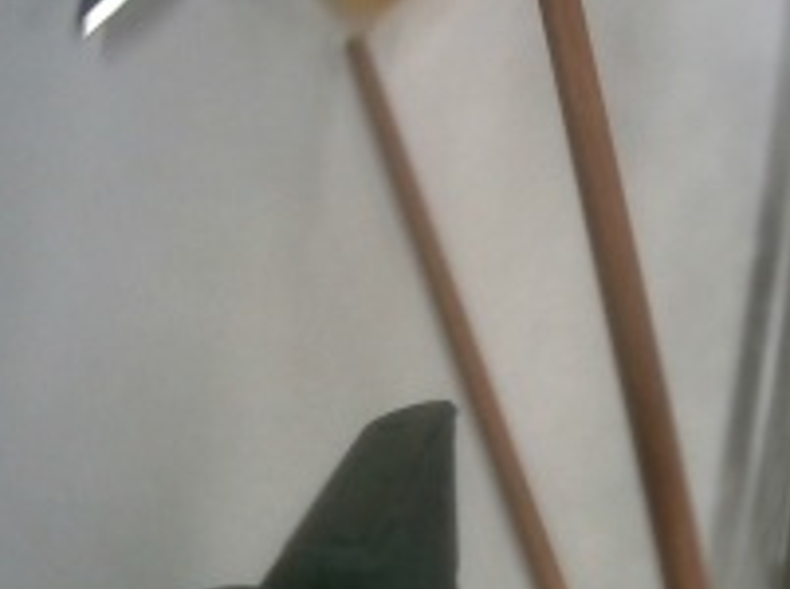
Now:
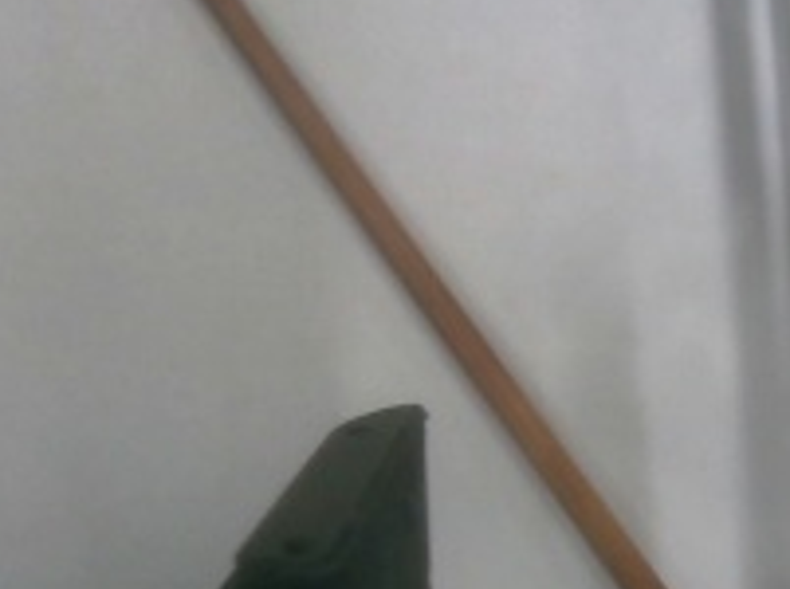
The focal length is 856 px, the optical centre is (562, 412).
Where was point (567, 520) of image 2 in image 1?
out of view
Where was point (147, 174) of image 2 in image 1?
[328, 351]
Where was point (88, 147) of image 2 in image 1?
[290, 318]
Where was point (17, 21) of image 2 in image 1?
[264, 210]
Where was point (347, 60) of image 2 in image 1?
[496, 306]
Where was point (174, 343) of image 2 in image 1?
[313, 485]
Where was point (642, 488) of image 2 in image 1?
out of view
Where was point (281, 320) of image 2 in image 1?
hidden
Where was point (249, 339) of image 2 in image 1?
hidden
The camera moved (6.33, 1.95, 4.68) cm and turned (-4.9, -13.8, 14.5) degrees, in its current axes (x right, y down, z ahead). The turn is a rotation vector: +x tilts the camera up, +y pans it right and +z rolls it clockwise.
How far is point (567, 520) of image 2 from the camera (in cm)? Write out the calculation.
Match in image 1: out of view, so can't triangulate
Depth ≈ 16.0 cm
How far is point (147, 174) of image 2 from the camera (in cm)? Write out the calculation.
Match in image 1: (328, 351)
Lens distortion: small
Without the rotation = (328, 351) rotated by (4.9, 13.8, -14.5) degrees = (520, 314)
Shift in x = 520 - 147 = 373 px
Pixels from centre = 520 - 562 = -42 px
Depth = (focal length × move right - pixels from centre × move ahead) / shift = (856 × 6.33 - (-42) × 4.68) / 373 = (5418.48 - (-196.56)) / 373 = 5615.04 / 373 = 15.1 cm
